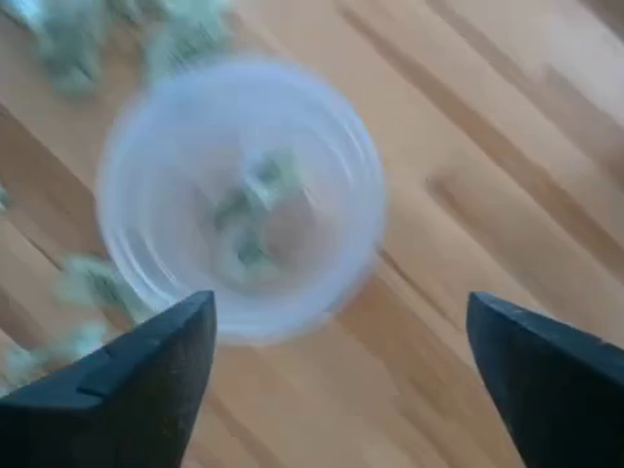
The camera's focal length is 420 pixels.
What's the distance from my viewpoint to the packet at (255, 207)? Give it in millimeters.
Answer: 238 mm
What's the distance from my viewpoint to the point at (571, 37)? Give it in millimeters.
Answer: 264 mm
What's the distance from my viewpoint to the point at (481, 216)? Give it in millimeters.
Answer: 253 mm
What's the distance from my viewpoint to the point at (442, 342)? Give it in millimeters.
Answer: 247 mm
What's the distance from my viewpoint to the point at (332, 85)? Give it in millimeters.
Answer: 253 mm
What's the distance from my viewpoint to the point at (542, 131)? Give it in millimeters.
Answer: 259 mm
